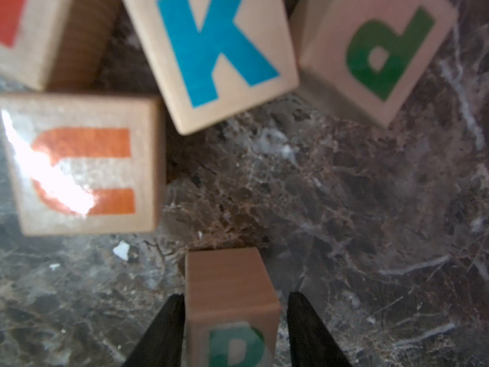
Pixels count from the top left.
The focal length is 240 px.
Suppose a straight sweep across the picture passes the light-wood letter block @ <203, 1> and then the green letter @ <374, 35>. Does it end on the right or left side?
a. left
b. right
b
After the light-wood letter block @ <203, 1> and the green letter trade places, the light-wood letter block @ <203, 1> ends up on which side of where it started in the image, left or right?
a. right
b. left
a
